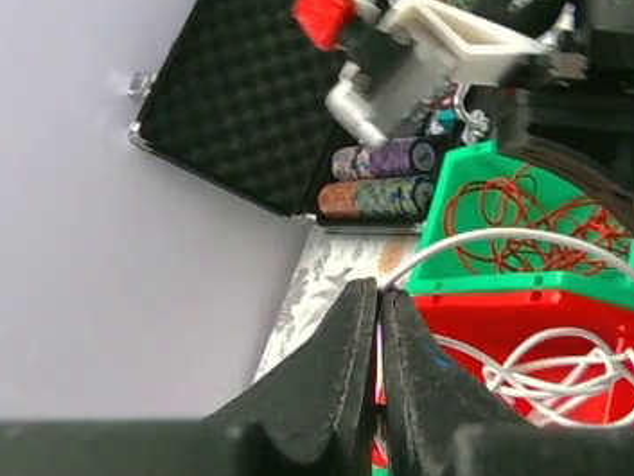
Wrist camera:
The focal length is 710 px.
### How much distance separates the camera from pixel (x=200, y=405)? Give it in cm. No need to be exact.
77

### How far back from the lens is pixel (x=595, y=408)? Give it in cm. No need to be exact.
43

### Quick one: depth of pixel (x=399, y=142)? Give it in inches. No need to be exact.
27

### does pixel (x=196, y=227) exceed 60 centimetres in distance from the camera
Yes

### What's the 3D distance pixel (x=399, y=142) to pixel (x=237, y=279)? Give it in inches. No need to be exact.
10

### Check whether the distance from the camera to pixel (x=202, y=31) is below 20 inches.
No

